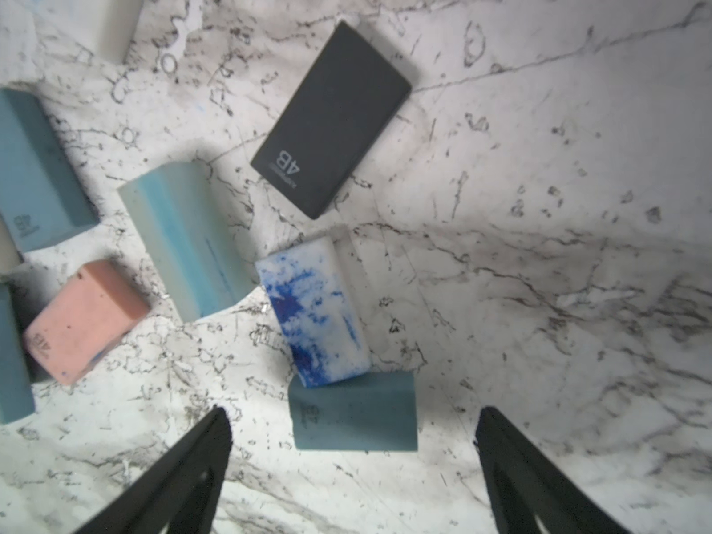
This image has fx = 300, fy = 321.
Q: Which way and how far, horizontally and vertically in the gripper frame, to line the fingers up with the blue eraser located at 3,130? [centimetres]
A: Move 11.4 cm to the left and 7.9 cm up.
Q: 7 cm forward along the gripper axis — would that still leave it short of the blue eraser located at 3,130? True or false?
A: False
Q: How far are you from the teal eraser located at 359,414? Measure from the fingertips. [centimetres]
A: 0.9 cm away.
